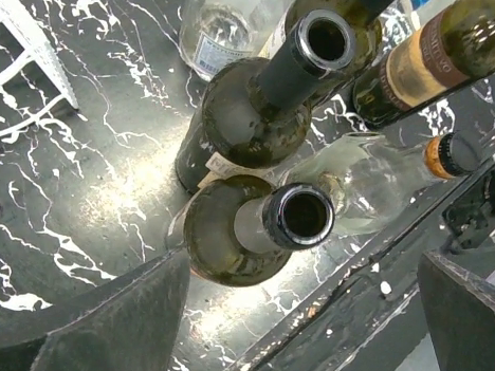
Operator: To keep a tool well away from the black cap at pixel [460, 151], on which side of the dark bottle at pixel [360, 0] should it wait, right or left in the image? Return JSON.
Robot: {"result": "left"}
Operator: Suppose a robot must pull the black cap at pixel [460, 151], not push it, so it ends up further off-centre in the image. Which side of the black cap at pixel [460, 151] should the gripper hold, right or left? Return JSON.
Robot: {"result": "right"}
Operator: If the wine bottle at pixel [239, 228] slid steadily rightward across the picture while the dark bottle at pixel [360, 0] stayed put, would their side-to-side gap shrink at first? Return JSON.
Robot: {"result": "yes"}
Operator: With y measured upward from the image's bottom edge, which of the dark bottle at pixel [360, 0] or the wine bottle at pixel [239, 228] comes first when sorting by y descending? Return JSON.
Robot: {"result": "the dark bottle"}
